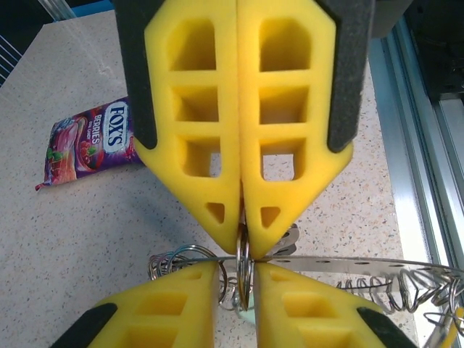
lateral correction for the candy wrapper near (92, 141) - left
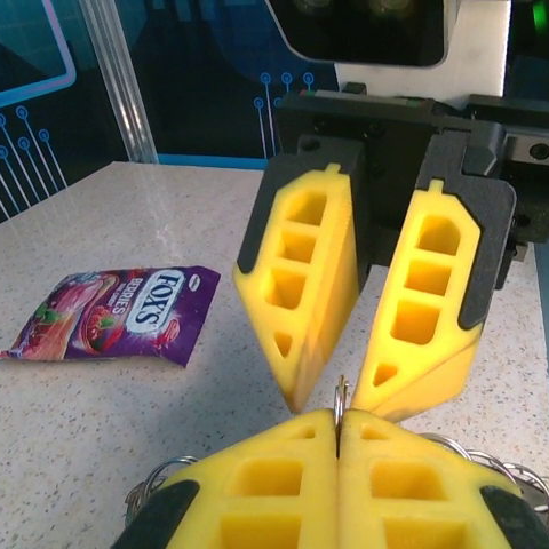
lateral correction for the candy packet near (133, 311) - left
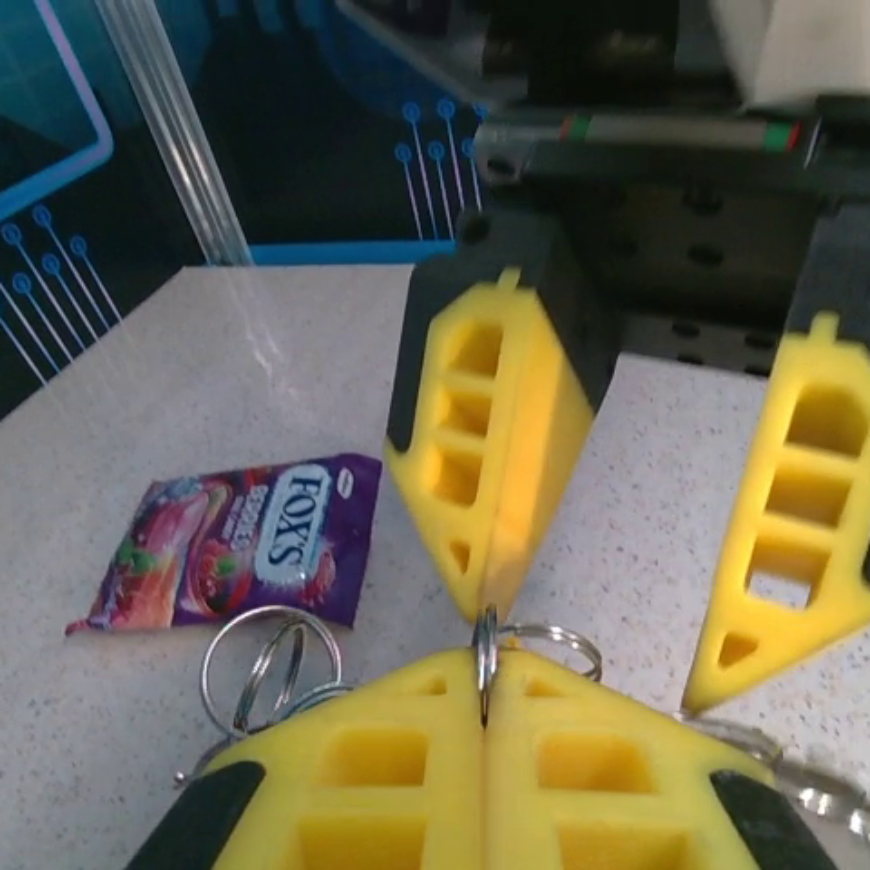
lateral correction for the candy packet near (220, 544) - left
